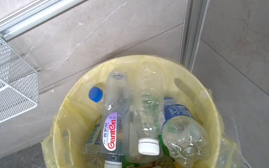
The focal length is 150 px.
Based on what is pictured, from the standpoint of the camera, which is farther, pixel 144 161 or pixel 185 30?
pixel 185 30

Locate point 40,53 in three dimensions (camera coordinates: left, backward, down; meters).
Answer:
(0.240, -0.340, -0.076)

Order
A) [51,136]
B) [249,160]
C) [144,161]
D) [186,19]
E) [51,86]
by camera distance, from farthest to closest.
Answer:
[249,160] > [186,19] > [51,86] > [144,161] > [51,136]

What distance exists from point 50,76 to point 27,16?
0.562 feet

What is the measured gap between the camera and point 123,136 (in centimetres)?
28.1

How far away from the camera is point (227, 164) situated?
0.187 metres

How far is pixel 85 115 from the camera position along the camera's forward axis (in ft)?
1.114

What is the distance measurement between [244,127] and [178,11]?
1.100 feet

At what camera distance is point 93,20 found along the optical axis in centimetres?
34.9

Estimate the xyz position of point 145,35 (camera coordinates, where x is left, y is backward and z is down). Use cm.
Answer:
(-2.3, -44.0, -12.5)

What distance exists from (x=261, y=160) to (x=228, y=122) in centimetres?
10.6

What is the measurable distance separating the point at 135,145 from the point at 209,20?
1.134ft

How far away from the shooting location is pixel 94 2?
32.5cm

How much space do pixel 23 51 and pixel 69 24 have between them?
130 millimetres

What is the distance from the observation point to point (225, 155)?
0.193 metres

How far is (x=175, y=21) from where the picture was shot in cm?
45.1

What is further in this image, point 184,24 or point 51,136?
point 184,24

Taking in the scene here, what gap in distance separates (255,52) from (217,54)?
0.324 ft

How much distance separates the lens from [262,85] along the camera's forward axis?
1.225 feet

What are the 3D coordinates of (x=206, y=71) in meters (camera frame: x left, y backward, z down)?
(-0.209, -0.519, -0.032)

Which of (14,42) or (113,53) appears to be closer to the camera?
(14,42)

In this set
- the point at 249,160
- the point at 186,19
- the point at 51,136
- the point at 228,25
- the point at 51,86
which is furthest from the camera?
the point at 249,160

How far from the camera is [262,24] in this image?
32.8 centimetres
